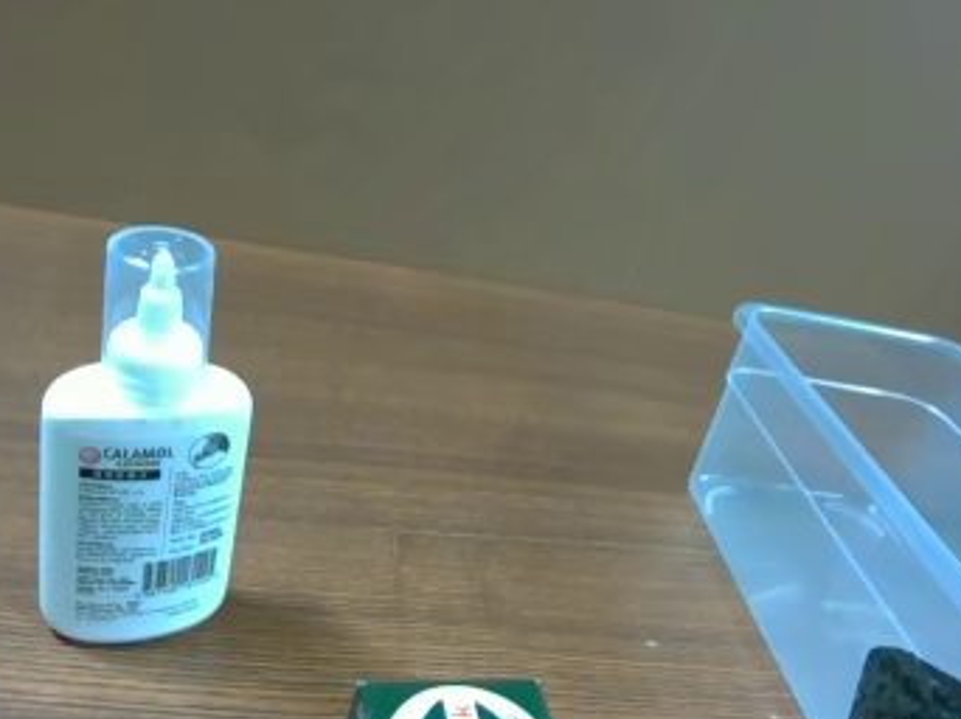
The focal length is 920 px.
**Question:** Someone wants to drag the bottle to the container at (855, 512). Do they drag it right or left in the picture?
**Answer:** right

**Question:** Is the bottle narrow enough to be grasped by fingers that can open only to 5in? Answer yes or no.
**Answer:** Yes.

